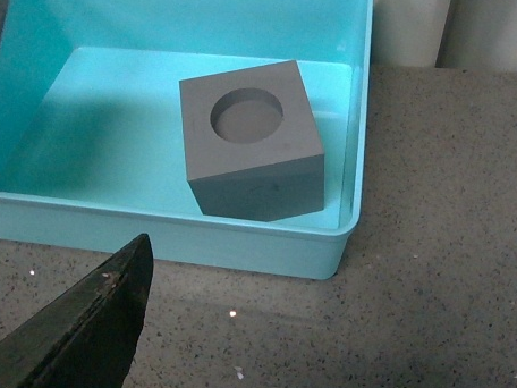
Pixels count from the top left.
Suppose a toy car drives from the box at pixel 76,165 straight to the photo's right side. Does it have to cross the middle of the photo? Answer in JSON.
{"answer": "yes"}

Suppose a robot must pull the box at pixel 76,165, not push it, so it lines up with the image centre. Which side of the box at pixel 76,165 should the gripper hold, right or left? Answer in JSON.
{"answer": "right"}

